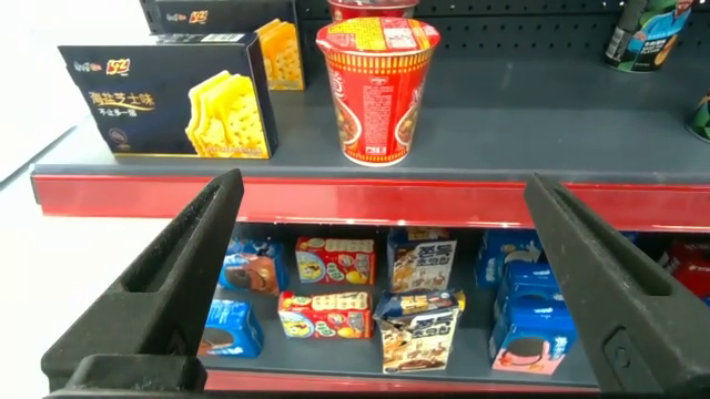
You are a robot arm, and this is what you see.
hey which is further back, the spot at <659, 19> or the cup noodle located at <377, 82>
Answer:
The spot at <659, 19>
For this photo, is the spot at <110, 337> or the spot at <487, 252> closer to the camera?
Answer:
The spot at <110, 337>
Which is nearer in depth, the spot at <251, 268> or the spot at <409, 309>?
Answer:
The spot at <409, 309>
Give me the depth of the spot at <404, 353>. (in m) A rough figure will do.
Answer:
0.51 meters
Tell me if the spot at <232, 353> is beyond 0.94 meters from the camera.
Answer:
No
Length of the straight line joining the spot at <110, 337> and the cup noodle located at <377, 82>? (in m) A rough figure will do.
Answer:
0.22 meters
